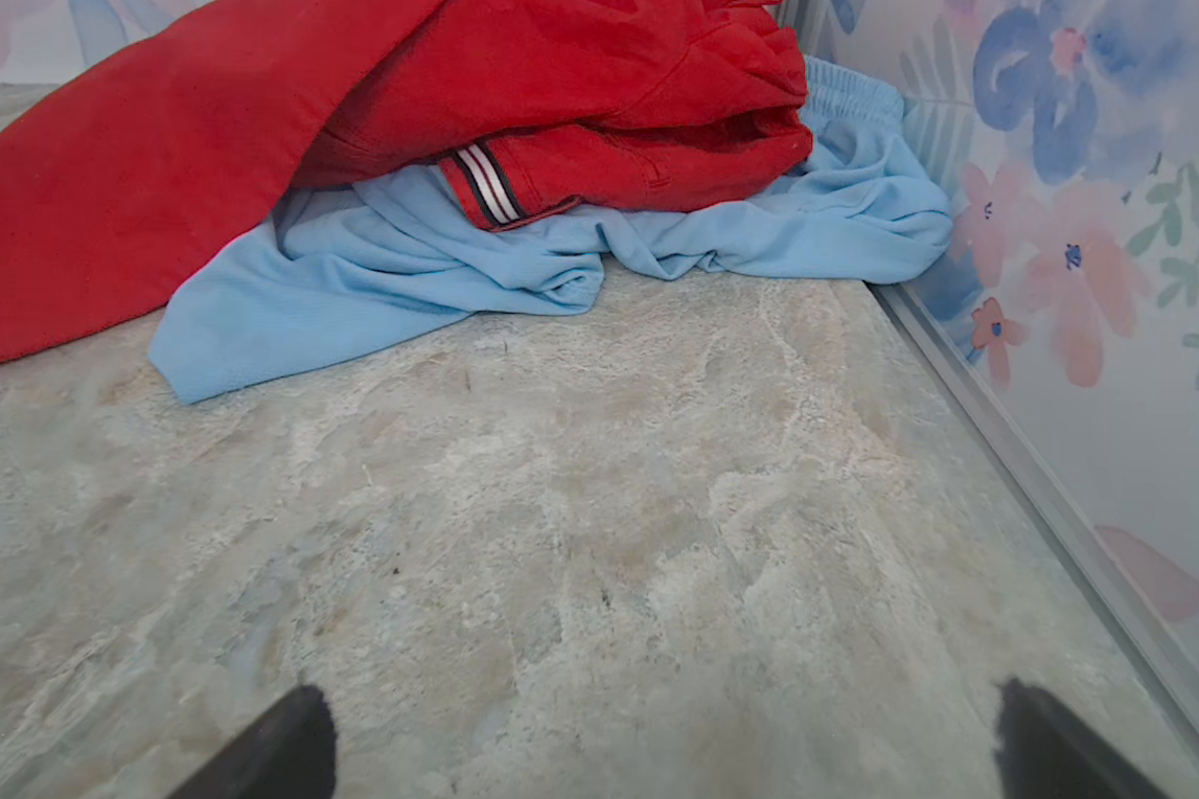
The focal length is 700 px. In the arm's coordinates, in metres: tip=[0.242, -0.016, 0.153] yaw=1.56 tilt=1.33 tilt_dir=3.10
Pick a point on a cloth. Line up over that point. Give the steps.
Cloth: at (368, 265)
Where the gripper would land: below the picture
Gap right in the picture ≈ -0.138 m
Gap up in the picture ≈ 0.252 m
Picture right, in the arm's axes = (cos(yaw), sin(yaw)) = (cos(1.56), sin(1.56)) = (0.011, 1.000)
Picture up, in the arm's axes = (-sin(yaw), cos(yaw)) = (-1.000, 0.011)
Move = gap right × picture right + gap up × picture up = -0.138 × (0.011, 1.000) + 0.252 × (-1.000, 0.011) = (-0.254, -0.135) m
Target = tip + move = (0.242, -0.016) + (-0.254, -0.135) = (-0.012, -0.151) m
Distance to move = √((-0.254)² + (-0.135)²) = 0.288 m
Lined up before moving (within 0.02 m)? 0.288 ≥ 0.02, so no
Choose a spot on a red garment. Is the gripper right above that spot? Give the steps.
Red garment: at (570, 33)
Where the gripper would land: below the picture
Gap right in the picture ≈ -0.048 m
Gap up in the picture ≈ 0.334 m
Picture right, in the arm's axes = (cos(yaw), sin(yaw)) = (cos(1.56), sin(1.56)) = (0.011, 1.000)
Picture up, in the arm's axes = (-sin(yaw), cos(yaw)) = (-1.000, 0.011)
Move = gap right × picture right + gap up × picture up = -0.048 × (0.011, 1.000) + 0.334 × (-1.000, 0.011) = (-0.335, -0.044) m
Target = tip + move = (0.242, -0.016) + (-0.335, -0.044) = (-0.093, -0.060) m
Distance to move = √((-0.335)² + (-0.044)²) = 0.338 m
Lined up (within 0.02 m)? 0.338 ≥ 0.02, so no
